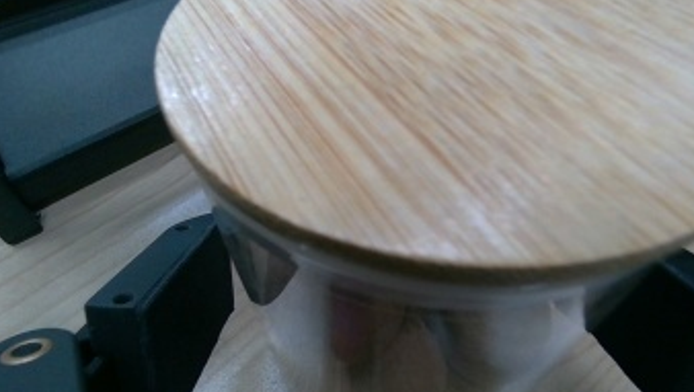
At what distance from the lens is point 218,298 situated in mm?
91

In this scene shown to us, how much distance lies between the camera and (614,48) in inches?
3.18

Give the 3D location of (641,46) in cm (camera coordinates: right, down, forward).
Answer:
(5.4, -2.8, 8.1)

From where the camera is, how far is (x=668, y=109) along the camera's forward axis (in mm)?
70

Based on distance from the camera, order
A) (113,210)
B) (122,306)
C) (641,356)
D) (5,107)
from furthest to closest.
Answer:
1. (5,107)
2. (113,210)
3. (641,356)
4. (122,306)

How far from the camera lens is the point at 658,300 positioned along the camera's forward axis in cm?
8.0

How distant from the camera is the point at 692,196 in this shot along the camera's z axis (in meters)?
0.06

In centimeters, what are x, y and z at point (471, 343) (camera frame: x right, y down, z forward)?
(1.9, 2.3, 6.8)

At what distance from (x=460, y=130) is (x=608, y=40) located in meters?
0.04

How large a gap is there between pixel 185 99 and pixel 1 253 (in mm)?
173

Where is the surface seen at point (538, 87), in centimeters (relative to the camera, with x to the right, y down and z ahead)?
(3.2, -1.8, 7.4)

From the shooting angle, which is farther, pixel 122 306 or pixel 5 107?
pixel 5 107

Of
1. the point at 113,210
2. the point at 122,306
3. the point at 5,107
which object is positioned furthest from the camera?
the point at 5,107

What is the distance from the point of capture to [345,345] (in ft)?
0.21

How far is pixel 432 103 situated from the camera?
0.236 feet

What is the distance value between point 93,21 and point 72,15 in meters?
0.02

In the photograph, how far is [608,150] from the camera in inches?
2.58

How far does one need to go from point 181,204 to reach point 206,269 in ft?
0.43

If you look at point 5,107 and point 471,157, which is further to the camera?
point 5,107

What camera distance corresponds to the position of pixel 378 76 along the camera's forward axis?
0.08m

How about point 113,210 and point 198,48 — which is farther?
point 113,210

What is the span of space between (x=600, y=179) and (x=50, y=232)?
0.22 m

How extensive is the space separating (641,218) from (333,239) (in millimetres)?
40
